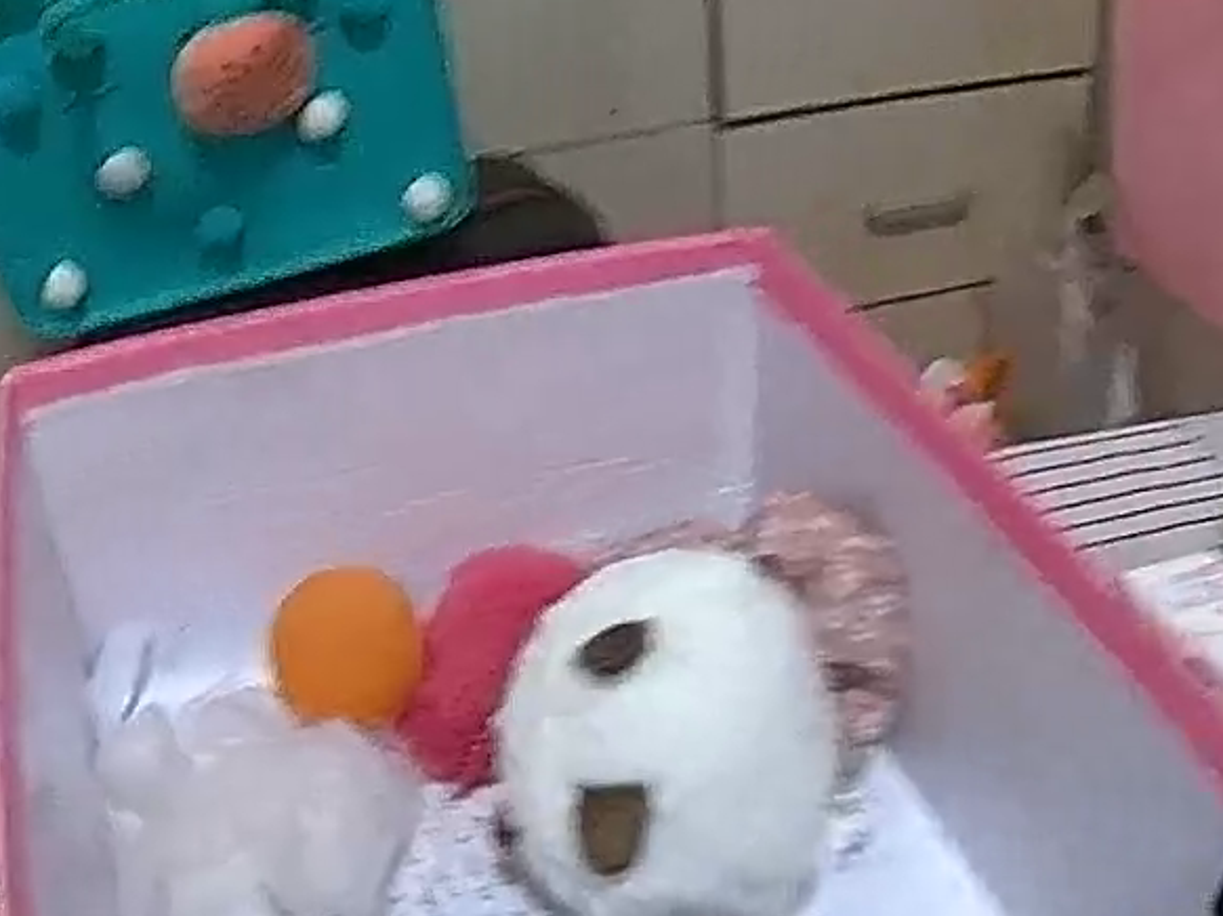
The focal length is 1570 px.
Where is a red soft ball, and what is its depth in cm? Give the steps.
Position in the image: (478, 625)
Endpoints: (425, 767), (530, 545)
Apparent span = √((530 - 425)² + (767 - 545)²) = 246 px
Actual span ≈ 6.1 cm
Distance from the camera = focal length × actual span / apparent span = 1570 × 6.1 / 246 = 38.9 cm
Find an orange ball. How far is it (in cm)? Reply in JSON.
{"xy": [345, 641], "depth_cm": 36.5}
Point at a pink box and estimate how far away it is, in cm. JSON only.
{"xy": [381, 322], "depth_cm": 38.6}
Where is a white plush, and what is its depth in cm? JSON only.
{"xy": [654, 761], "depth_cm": 31.5}
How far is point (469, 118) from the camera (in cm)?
109.1
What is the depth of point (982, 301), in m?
1.347
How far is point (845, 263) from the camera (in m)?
1.282
